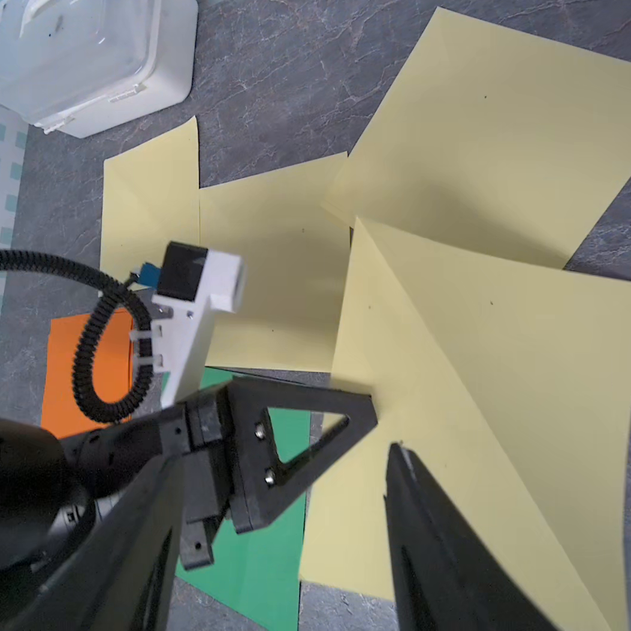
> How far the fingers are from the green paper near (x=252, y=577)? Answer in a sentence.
The green paper sits 0.351 m from the gripper's fingertips.
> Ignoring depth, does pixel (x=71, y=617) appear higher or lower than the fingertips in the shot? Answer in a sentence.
Pixel (x=71, y=617) is lower in the shot.
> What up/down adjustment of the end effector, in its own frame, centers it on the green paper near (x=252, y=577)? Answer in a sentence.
The up/down move of the end effector in its own frame that lines it up with the green paper near (x=252, y=577) is 0.318 m down.
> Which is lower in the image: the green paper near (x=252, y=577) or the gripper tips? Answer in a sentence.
The green paper near (x=252, y=577) is lower in the image.
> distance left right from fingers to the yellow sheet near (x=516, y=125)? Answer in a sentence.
Taken left-right from the claw, the yellow sheet near (x=516, y=125) is located 0.182 m to the right.
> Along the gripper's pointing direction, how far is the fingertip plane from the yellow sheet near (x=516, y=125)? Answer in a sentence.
Moving straight along its axis, the tool tip reaches the level of the yellow sheet near (x=516, y=125) after 0.260 m.
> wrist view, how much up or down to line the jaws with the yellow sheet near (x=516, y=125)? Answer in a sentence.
For the arm to point straight at the yellow sheet near (x=516, y=125), its up/down shift in the gripper's own frame is 0.036 m up.
